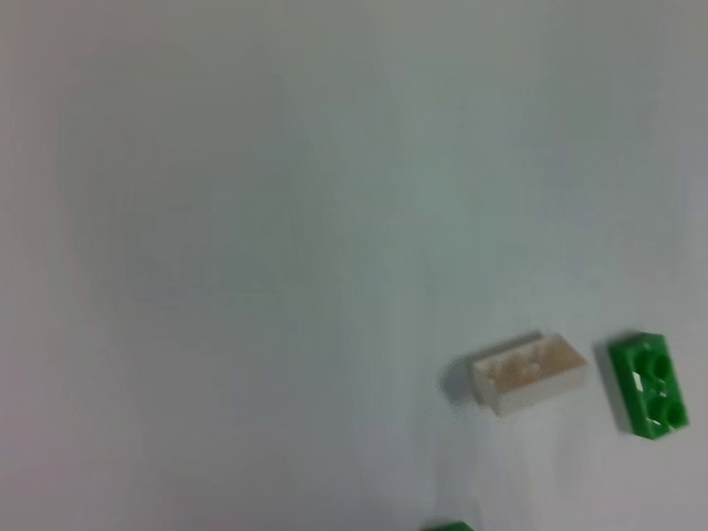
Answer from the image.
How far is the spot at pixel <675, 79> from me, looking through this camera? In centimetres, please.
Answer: Maybe 23.8 cm.
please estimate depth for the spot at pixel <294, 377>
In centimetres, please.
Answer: Around 20.0 cm.
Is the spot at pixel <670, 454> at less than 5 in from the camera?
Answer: no
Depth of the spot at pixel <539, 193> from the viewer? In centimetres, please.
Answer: Maybe 22.3 cm.
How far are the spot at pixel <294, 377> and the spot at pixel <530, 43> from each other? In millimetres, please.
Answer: 133 mm or so.
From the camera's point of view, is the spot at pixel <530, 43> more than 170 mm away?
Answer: yes
